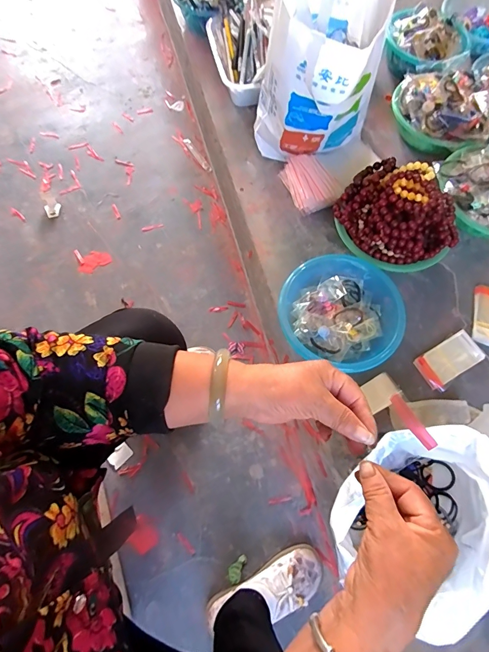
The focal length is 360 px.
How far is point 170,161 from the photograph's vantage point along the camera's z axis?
3.602 feet

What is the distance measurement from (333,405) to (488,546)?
1.266 feet

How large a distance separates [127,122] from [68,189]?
1.027 feet

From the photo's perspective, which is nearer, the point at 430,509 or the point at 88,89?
the point at 430,509

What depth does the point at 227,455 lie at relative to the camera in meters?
0.80

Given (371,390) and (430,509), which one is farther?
(371,390)

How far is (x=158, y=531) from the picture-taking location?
75.0cm

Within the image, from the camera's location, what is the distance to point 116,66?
1.23 m

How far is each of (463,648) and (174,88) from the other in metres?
1.57

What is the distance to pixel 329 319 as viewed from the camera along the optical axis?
2.177 feet

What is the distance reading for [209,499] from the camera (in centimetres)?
77.7

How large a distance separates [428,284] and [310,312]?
0.929 ft

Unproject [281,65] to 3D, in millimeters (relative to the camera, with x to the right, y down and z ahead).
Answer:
(68, -472, 641)

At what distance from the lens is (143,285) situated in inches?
37.16

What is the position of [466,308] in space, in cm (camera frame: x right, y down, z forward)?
(45.9, -3.7, 73.2)

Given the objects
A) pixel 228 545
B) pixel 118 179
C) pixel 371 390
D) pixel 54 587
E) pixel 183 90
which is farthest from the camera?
pixel 183 90

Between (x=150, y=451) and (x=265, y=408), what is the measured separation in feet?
1.89

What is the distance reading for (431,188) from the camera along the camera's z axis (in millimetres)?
657

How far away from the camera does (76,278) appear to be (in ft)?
3.13

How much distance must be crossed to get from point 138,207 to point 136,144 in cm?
23.5

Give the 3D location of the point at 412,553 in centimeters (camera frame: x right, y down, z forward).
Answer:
(11.6, 15.8, 24.7)

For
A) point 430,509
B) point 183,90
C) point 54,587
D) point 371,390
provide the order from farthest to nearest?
point 183,90
point 371,390
point 430,509
point 54,587

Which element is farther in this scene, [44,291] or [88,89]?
[88,89]
